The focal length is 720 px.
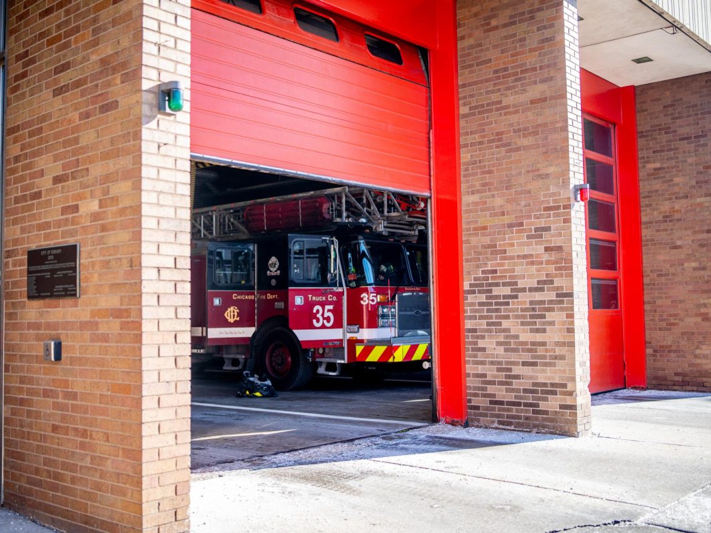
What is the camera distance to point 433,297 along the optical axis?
8550 mm

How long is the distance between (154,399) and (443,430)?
15.0 feet

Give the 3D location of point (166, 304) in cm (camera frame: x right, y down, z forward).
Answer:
(-112, 22, 423)

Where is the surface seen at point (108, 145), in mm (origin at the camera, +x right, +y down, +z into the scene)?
(-1514, -742, 4390)

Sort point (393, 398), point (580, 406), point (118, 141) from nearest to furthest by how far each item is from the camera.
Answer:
1. point (118, 141)
2. point (580, 406)
3. point (393, 398)

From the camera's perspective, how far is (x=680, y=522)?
14.9 feet

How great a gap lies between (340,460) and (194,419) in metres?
3.44

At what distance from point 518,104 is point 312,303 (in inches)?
214

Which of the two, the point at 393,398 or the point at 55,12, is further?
the point at 393,398

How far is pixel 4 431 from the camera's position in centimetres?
511

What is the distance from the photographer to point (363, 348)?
11.9m

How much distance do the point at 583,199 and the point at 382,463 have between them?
359cm

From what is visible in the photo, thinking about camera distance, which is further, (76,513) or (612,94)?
(612,94)

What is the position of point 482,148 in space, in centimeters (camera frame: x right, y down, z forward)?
(148, -138, 841)

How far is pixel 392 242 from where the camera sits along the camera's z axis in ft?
41.9

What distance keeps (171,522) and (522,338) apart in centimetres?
481

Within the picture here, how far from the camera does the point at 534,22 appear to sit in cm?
803

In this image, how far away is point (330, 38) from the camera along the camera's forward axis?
7.28 metres

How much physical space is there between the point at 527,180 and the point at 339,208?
4.90 meters

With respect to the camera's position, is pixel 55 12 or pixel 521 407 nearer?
pixel 55 12

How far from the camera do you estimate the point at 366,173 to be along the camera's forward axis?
756 centimetres

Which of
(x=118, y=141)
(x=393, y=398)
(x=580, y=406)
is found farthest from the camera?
(x=393, y=398)

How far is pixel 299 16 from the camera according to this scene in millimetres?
6998
